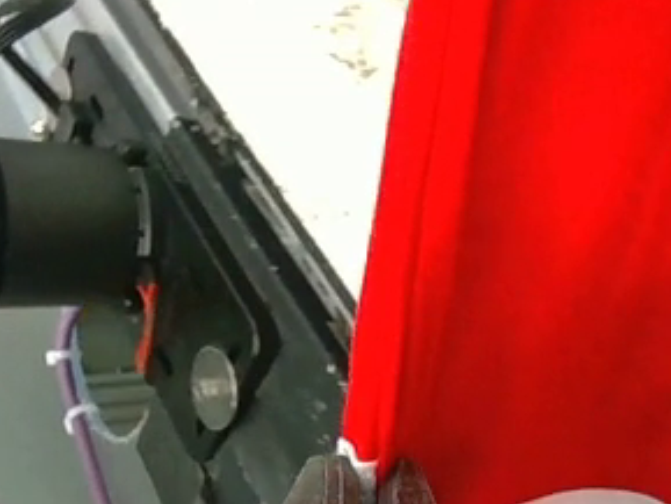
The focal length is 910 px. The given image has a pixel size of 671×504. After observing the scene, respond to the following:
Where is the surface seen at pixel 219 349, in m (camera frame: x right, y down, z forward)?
(-0.040, 0.035, 0.323)

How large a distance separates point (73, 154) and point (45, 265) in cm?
4.4

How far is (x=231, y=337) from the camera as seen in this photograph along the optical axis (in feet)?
1.042

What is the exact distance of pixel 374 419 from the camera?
5.28 inches

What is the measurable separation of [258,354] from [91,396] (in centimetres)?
15.3

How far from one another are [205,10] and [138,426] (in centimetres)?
16.9

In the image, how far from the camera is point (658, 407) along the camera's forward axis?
0.158 meters

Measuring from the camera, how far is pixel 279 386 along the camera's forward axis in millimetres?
308

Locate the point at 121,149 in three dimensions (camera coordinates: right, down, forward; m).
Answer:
(-0.082, -0.038, 0.366)

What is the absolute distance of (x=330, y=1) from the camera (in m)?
0.285

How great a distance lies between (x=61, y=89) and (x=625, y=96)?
1.087 feet

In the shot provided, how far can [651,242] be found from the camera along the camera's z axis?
0.510ft

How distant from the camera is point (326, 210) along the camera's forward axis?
287 mm

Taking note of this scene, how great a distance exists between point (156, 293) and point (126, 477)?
0.315ft

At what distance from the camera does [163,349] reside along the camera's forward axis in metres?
0.358

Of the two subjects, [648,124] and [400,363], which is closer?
[400,363]

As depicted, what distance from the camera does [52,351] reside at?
44.6 centimetres

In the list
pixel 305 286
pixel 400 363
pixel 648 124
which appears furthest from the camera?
pixel 305 286

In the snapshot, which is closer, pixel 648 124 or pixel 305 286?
pixel 648 124

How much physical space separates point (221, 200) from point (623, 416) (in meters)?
0.207

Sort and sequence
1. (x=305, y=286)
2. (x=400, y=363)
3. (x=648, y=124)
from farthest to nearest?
(x=305, y=286), (x=648, y=124), (x=400, y=363)

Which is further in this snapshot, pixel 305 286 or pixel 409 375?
pixel 305 286

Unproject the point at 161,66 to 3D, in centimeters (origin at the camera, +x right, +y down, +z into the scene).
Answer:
(-6.8, -7.2, 37.9)
